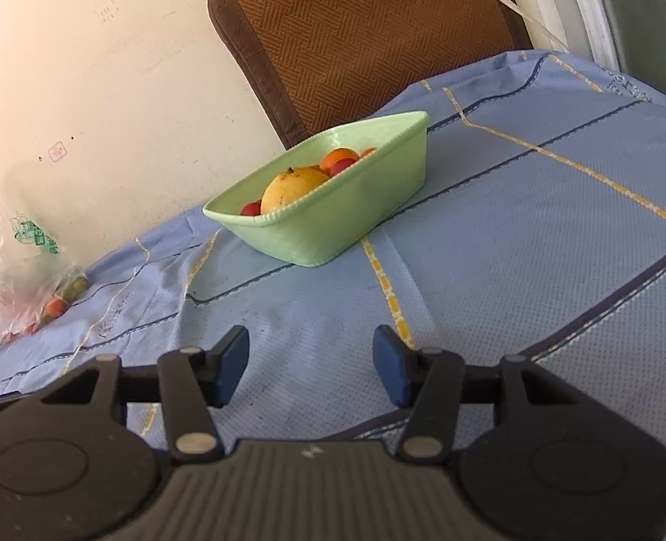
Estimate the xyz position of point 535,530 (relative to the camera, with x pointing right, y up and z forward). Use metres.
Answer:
(0.028, -0.036, 0.038)

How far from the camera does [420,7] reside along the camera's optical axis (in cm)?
39.9

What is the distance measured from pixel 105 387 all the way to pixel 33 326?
1.939 feet

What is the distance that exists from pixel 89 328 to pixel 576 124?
0.533m

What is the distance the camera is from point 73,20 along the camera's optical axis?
1.197ft

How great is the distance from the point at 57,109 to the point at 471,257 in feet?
1.929

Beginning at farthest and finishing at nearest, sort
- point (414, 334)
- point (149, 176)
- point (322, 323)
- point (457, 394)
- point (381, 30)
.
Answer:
point (149, 176) → point (381, 30) → point (322, 323) → point (414, 334) → point (457, 394)

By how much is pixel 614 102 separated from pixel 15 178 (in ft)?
2.757

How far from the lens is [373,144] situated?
36.1 cm

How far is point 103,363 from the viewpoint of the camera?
79 mm

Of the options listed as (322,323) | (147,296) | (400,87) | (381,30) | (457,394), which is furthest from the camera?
(400,87)

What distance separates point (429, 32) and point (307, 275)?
0.373 metres

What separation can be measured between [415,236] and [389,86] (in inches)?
11.79

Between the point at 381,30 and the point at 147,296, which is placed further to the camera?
the point at 381,30

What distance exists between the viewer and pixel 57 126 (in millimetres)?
444

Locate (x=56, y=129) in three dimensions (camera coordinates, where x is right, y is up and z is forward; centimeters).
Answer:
(-42.3, 21.1, 44.6)

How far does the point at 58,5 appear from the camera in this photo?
0.346 metres

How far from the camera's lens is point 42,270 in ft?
1.662

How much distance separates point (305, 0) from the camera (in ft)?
1.253

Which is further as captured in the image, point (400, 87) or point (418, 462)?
point (400, 87)

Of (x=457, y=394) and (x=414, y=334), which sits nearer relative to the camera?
(x=457, y=394)

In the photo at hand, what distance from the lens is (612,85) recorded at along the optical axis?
29.7cm

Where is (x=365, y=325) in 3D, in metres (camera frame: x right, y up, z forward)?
(0.017, -0.029, 0.198)
